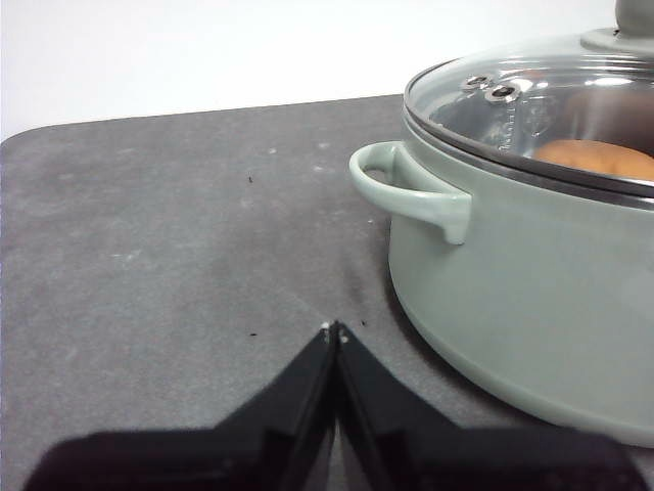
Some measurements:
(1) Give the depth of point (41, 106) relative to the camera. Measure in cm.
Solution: 69.4 centimeters
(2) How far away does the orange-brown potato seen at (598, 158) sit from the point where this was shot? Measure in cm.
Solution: 26.8 centimeters
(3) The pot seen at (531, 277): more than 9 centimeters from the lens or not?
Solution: Yep
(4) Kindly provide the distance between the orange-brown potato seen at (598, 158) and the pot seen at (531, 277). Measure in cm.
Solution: 12.2 centimeters
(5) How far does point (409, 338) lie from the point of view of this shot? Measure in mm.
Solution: 300 millimeters
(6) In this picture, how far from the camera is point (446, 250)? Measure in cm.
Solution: 22.1 centimeters
